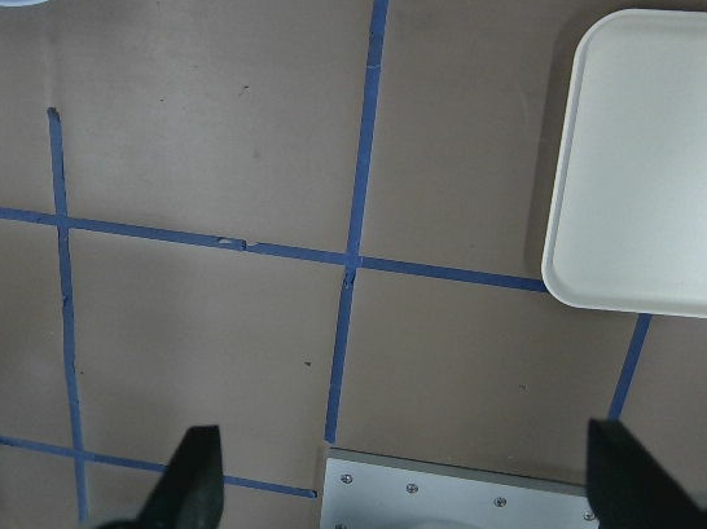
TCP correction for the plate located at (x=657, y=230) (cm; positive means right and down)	+21, -2
